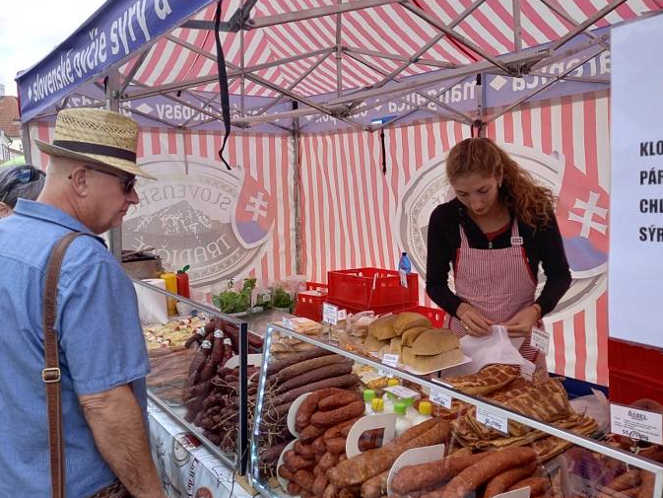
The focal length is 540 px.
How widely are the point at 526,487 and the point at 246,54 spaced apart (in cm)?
657

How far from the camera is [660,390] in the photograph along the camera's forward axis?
2.20 metres

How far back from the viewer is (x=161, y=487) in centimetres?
193

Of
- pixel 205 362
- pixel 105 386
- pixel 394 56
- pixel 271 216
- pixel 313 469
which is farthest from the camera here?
pixel 271 216

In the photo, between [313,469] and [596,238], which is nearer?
[313,469]

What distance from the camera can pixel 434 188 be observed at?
6425 millimetres

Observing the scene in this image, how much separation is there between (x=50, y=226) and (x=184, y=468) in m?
1.51

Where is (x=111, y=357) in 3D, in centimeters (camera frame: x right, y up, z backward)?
(-67, -33, -168)

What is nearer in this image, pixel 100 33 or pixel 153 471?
pixel 153 471

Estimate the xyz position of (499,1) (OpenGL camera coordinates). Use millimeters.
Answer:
(1428, 2095, -4544)

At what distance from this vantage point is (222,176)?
7.95 meters

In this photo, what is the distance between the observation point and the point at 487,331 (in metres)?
3.15

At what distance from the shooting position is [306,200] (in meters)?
8.53

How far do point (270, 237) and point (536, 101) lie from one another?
14.7 ft

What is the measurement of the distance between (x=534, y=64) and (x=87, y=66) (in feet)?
9.69

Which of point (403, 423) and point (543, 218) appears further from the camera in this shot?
point (543, 218)

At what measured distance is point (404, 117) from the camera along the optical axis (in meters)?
6.56

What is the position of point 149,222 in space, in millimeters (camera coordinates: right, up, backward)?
(-2464, 361, -7413)

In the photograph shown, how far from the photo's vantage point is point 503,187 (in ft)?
11.1

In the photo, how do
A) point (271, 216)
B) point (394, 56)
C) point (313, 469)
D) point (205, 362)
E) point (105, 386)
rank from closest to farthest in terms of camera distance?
point (105, 386), point (313, 469), point (205, 362), point (394, 56), point (271, 216)

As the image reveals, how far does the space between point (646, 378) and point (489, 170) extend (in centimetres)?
143

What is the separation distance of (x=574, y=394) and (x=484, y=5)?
333 cm

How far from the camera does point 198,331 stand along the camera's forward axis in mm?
3072
